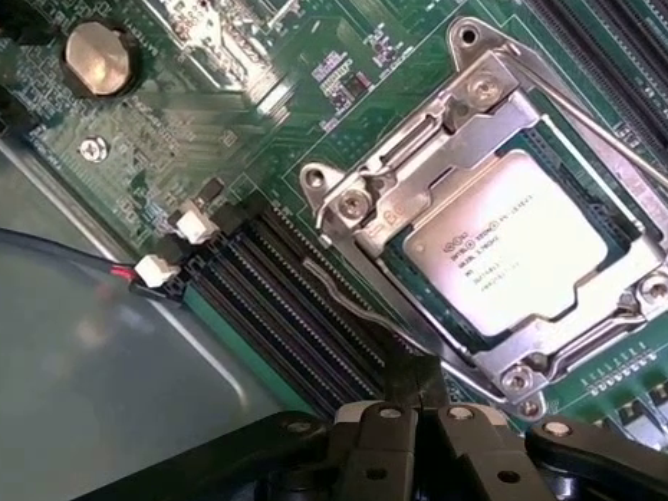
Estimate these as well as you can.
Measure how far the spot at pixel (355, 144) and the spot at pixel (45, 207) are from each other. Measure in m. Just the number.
0.097
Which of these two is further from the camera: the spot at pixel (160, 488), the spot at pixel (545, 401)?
spot at pixel (545, 401)
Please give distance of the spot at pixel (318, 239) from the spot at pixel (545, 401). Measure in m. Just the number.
0.085
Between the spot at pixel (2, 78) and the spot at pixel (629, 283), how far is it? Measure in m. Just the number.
0.194
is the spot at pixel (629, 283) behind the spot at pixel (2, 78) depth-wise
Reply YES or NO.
NO.
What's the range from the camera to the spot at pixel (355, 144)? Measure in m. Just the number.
0.158
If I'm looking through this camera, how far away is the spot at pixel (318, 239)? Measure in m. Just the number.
0.168
